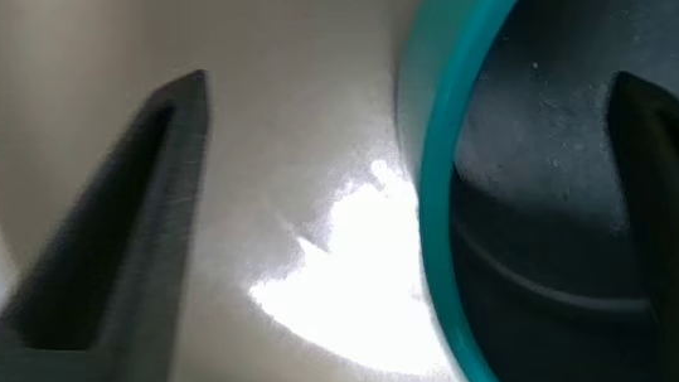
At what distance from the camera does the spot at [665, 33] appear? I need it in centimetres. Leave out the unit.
18.2
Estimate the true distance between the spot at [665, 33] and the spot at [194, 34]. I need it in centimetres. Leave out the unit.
10.4
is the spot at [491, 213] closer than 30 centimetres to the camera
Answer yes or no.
Yes
